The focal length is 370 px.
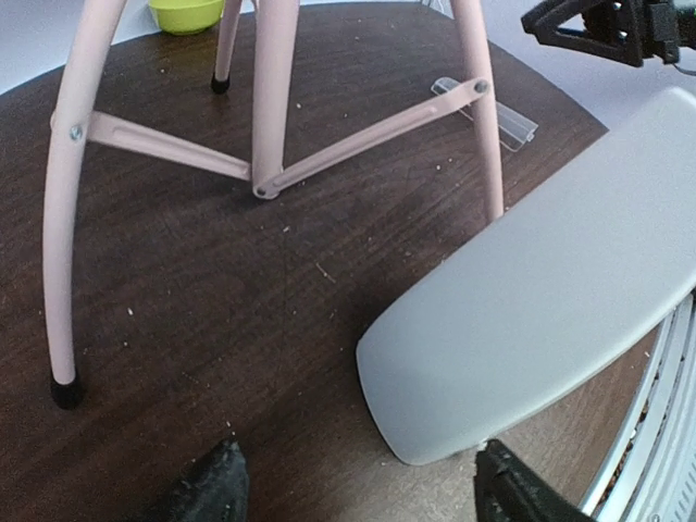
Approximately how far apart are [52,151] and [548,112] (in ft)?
1.939

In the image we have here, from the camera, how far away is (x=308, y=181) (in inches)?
11.20

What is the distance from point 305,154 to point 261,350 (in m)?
0.175

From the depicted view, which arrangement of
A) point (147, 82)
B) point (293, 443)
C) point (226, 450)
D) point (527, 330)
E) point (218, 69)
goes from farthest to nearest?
point (147, 82)
point (218, 69)
point (293, 443)
point (527, 330)
point (226, 450)

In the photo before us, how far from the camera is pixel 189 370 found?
0.190 meters

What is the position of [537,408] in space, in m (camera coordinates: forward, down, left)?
(0.114, 0.049, -0.064)

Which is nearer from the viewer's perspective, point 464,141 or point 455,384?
point 455,384

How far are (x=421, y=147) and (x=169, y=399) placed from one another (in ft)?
0.996

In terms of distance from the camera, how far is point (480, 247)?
12.5 centimetres

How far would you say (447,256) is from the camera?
0.895 ft

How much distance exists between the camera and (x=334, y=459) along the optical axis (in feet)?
0.596

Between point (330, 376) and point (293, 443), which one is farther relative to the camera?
point (330, 376)

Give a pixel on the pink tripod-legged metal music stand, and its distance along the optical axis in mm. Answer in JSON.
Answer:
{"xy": [270, 98], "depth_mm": 170}

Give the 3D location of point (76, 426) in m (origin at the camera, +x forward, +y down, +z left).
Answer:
(0.154, 0.088, 0.161)

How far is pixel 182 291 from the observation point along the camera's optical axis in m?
0.214

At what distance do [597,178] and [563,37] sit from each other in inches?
7.51

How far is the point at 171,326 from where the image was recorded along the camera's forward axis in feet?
0.658

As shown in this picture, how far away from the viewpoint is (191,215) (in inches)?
9.65
